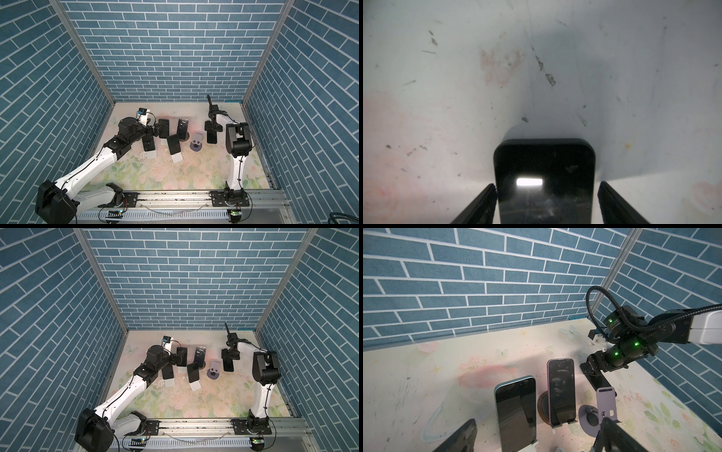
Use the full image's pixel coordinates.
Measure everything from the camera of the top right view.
From fingertips to the flat black glossy phone @ <545, 161>, what's the distance? Answer in cm. Answer: 2.1
